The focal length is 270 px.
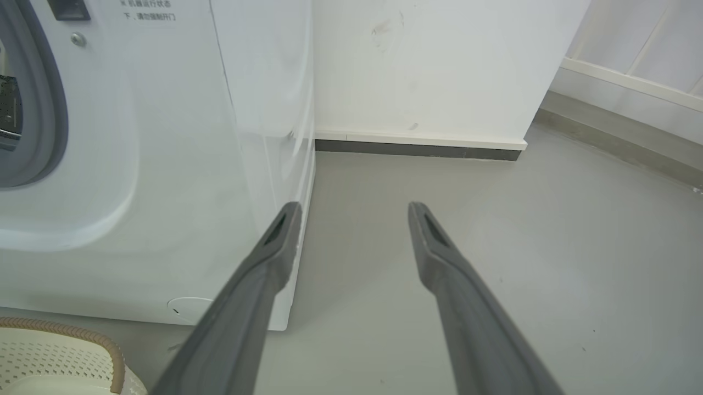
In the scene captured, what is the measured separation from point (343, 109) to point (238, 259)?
612 mm

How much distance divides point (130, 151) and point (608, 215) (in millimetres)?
1046

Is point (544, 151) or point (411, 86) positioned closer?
point (411, 86)

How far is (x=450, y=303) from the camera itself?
0.244 feet

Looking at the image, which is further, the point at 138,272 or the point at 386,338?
the point at 386,338

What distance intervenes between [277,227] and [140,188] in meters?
0.208

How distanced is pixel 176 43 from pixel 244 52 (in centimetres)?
5.4

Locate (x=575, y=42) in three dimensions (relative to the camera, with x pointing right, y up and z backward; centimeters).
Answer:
(94.2, 63.0, -108.8)

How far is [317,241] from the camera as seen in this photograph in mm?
630

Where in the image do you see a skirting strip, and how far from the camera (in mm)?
(417, 150), 886 mm

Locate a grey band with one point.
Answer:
(614, 137)

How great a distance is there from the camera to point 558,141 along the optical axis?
3.317ft

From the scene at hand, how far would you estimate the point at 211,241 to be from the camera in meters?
0.284

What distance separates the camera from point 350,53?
2.334 feet

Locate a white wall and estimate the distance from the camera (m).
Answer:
(428, 66), 0.720 m

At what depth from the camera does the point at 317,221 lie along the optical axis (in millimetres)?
675

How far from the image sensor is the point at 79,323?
44.7 cm

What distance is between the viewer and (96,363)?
13.64 inches

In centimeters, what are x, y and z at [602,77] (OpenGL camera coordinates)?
(106.4, 48.8, -109.3)
